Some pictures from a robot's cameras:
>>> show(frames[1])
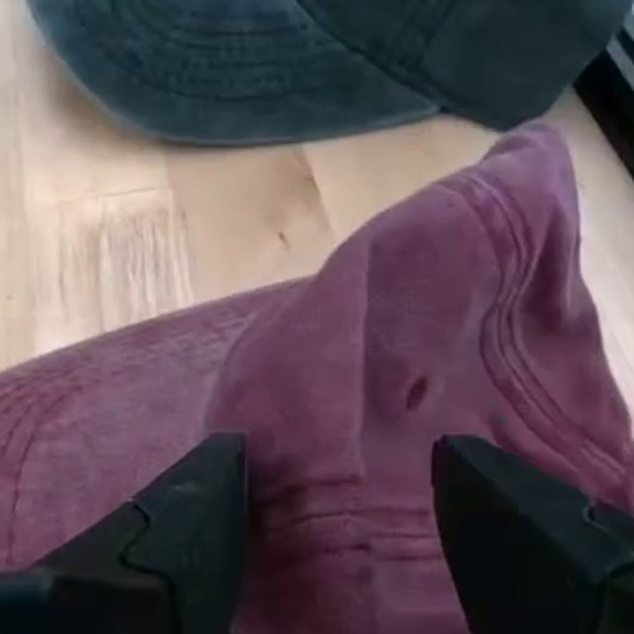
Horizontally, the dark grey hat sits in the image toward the left.
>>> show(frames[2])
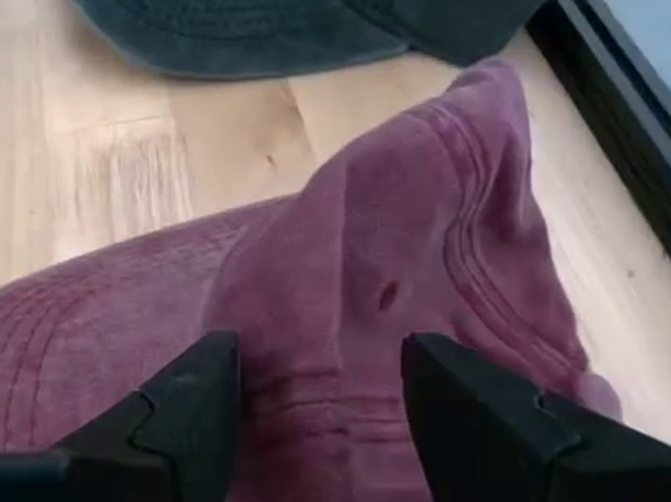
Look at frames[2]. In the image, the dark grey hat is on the left.
